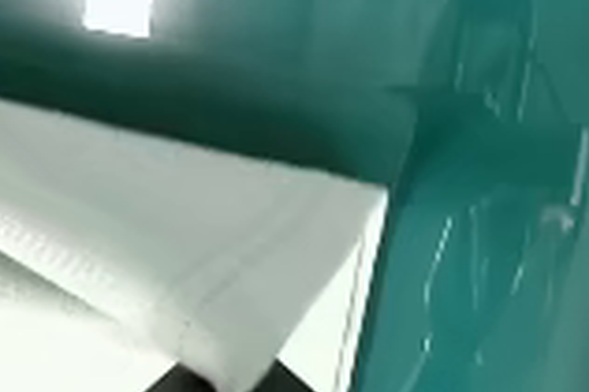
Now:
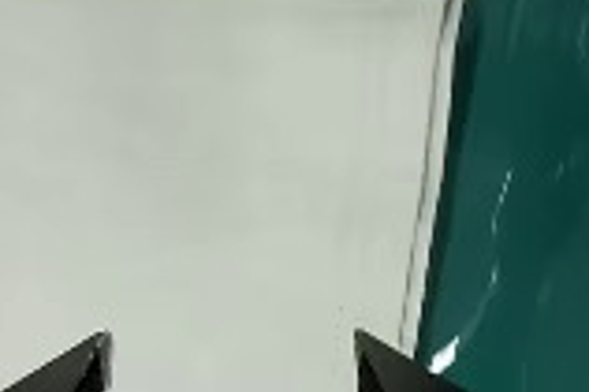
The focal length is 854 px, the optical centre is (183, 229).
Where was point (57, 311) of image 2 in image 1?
out of view
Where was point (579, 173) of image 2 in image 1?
out of view
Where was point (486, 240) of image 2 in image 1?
out of view
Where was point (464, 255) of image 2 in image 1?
out of view
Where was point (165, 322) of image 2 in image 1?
out of view
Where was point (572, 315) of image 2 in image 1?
out of view
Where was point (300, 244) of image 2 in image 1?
out of view
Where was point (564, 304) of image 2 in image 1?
out of view
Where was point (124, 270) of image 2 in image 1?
out of view
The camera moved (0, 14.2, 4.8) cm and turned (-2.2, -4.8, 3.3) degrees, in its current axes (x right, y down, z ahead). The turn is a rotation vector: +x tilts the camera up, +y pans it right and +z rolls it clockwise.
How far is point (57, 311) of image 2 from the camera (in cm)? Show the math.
Same point in image 1: out of view, so can't triangulate
Estimated depth ~ 36.0 cm
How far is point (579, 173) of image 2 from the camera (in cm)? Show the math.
Same point in image 1: out of view, so can't triangulate
Estimated depth ~ 27.5 cm
